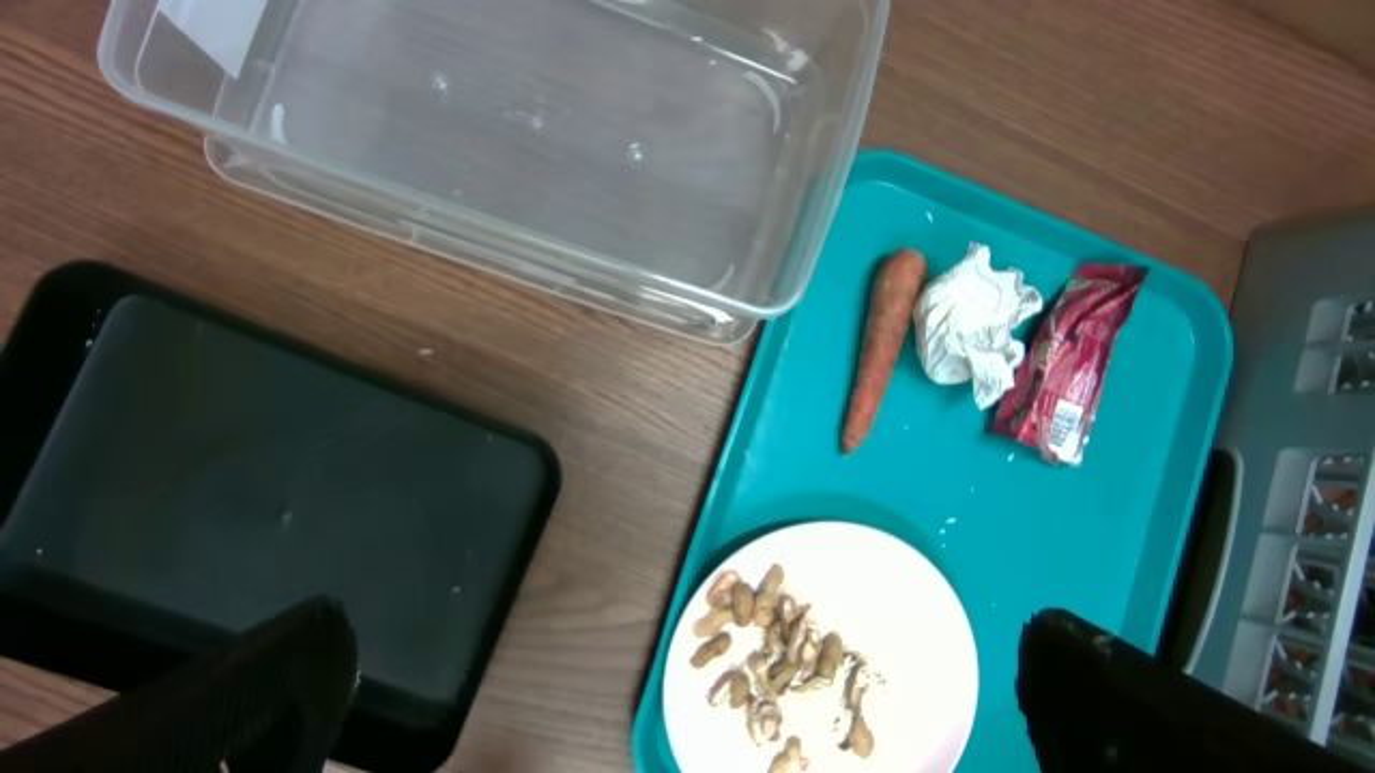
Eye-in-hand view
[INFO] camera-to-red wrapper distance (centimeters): 42.4
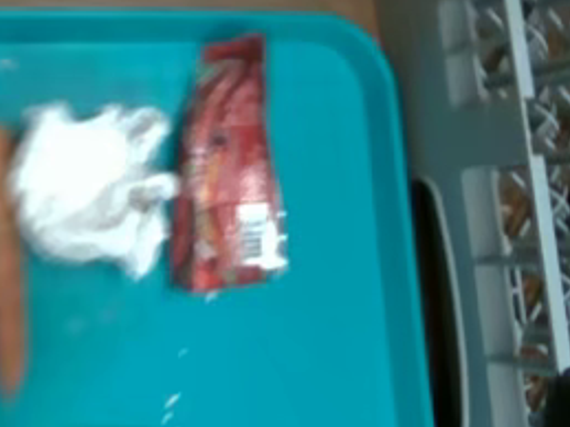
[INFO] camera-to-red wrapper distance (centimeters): 37.1
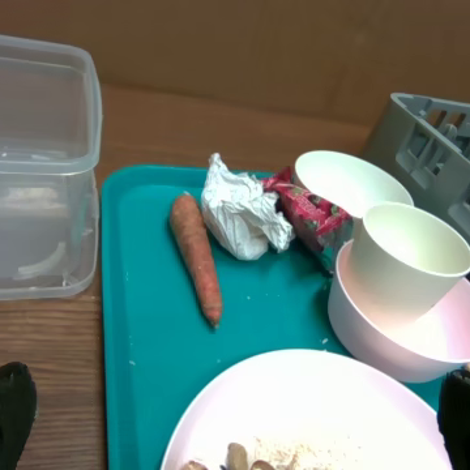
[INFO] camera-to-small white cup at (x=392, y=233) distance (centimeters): 30.4
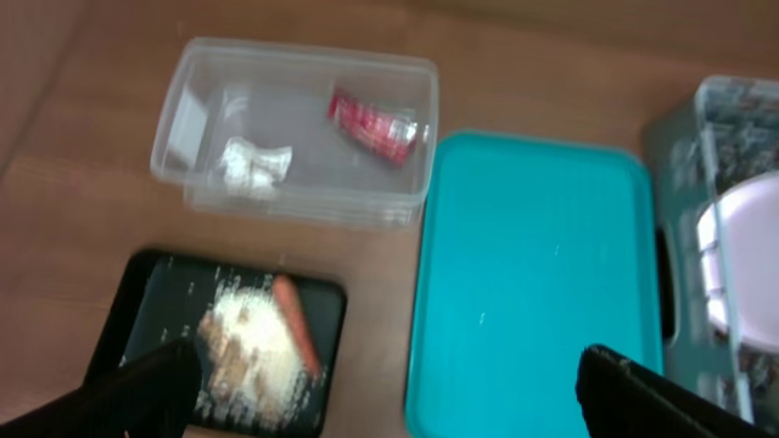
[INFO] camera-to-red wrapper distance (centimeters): 55.9
